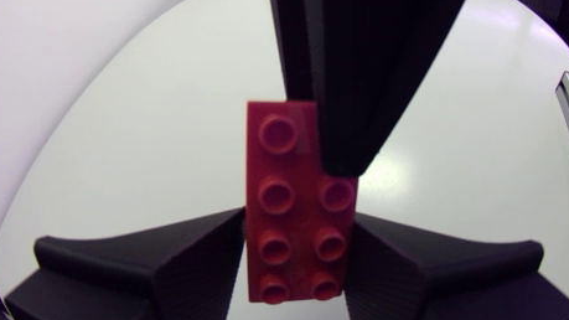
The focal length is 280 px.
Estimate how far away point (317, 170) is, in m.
0.073
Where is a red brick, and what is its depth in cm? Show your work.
Pixel: (299, 205)
Opposite edges: (246, 201), (355, 203)
Apparent size = sqrt((355 - 246)^2 + (203 - 201)^2) = 109 px
Physical size: about 3.0 cm
Depth = focal length * physical size / apparent size = 280 * 3.0 / 109 = 7.7 cm
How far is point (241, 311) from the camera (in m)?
0.200
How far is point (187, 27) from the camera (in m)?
0.546
